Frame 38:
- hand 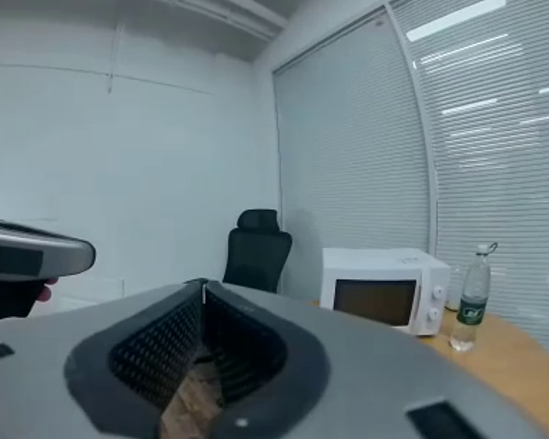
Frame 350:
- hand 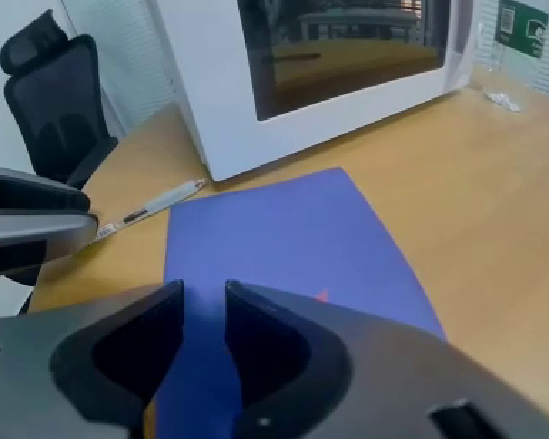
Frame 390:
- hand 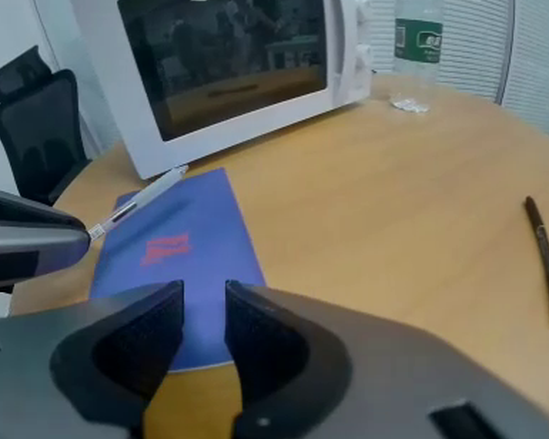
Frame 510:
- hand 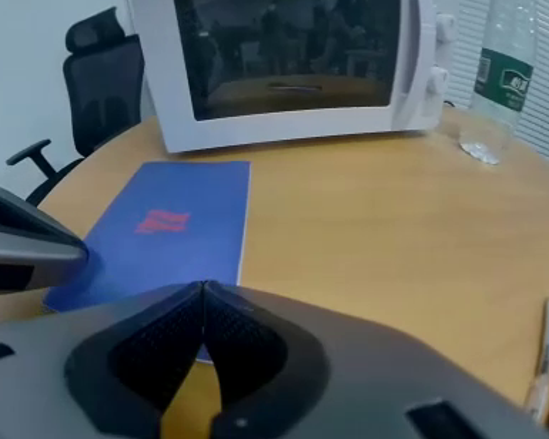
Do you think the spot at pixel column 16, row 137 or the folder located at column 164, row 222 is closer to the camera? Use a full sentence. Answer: Of the spot at pixel column 16, row 137 and the folder located at column 164, row 222, the lower depth value goes to the folder located at column 164, row 222.
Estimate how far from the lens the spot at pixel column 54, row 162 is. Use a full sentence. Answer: Looking through the camera, the spot at pixel column 54, row 162 is about 2 ft away.
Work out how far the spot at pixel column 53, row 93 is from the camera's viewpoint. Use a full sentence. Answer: Looking through the camera, the spot at pixel column 53, row 93 is about 2 ft away.
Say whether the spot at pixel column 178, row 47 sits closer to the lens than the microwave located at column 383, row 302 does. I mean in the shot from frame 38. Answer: No
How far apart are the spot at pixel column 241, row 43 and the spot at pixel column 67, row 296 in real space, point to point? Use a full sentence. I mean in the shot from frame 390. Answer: Taking depth into account, the spot at pixel column 241, row 43 and the spot at pixel column 67, row 296 are 1 ft apart.
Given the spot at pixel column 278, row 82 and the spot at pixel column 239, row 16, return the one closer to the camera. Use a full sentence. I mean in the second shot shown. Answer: Comparing the spot at pixel column 278, row 82 with the spot at pixel column 239, row 16, the nearer to the camera is the spot at pixel column 239, row 16.
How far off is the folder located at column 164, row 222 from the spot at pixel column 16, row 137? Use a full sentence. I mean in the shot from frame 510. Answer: The direct distance between the spot at pixel column 16, row 137 and the folder located at column 164, row 222 works out to 4 ft.
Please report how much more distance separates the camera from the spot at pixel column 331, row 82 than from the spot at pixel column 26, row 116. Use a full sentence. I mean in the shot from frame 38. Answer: Seen from the camera, the spot at pixel column 331, row 82 lies further off than the spot at pixel column 26, row 116 by about 2 ft.
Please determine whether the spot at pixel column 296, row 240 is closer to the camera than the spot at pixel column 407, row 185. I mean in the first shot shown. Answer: No
